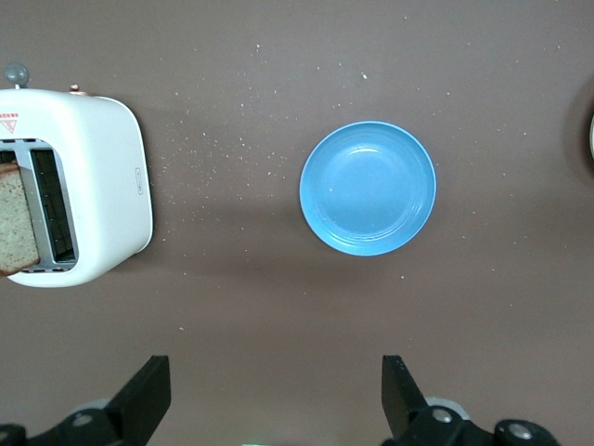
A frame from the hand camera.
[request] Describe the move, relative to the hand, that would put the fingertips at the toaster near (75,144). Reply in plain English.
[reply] 0.229 metres to the left, 0.130 metres up and 0.227 metres forward to get there.
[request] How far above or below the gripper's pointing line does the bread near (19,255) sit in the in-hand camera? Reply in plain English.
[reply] About 0.013 metres up.
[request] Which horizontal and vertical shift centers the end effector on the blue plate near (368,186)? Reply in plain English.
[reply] It needs 0.111 metres to the right and 0.090 metres up.
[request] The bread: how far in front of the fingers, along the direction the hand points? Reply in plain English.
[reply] 0.220 metres more.
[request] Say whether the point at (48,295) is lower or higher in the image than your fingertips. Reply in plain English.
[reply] In the image, the point at (48,295) appears higher than the fingertips.
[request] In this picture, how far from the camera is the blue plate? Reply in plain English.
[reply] Looks like 0.538 metres.
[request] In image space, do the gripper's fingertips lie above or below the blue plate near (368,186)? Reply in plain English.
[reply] The gripper's fingertips appear below the blue plate near (368,186) in the image.
